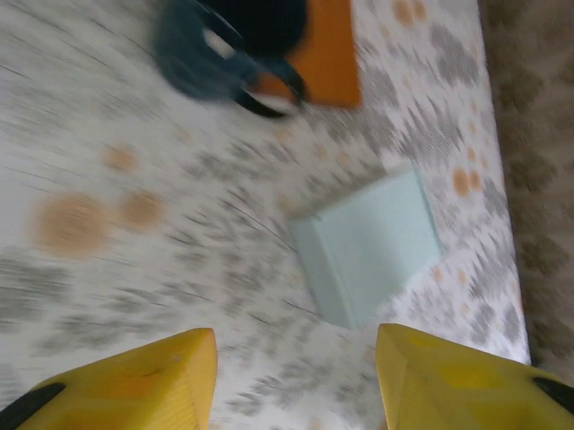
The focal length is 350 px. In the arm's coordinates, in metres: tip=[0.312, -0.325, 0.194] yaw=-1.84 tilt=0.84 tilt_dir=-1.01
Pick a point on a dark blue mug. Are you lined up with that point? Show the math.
Dark blue mug: pixel (216, 47)
Going straight down, the gripper lands at: (137, 297)
Error right in the image ≈ 0.016 m
Error up in the image ≈ 0.144 m
Image right, in the arm's axes = (cos(yaw), sin(yaw)) = (cos(-1.84), sin(-1.84)) = (-0.266, -0.964)
Image up, in the arm's axes = (-sin(yaw), cos(yaw)) = (0.964, -0.266)
Move = error right * image right + error up * image up = 0.016 * (-0.266, -0.964) + 0.144 * (0.964, -0.266) = (0.135, -0.054) m
Goal = tip + move = (0.312, -0.325) + (0.135, -0.054) = (0.447, -0.379) m
Length of the move = sqrt(0.135^2 + (-0.054)^2) = 0.145 m
Lined up (within 0.02 m)? 0.145 >= 0.02, so no
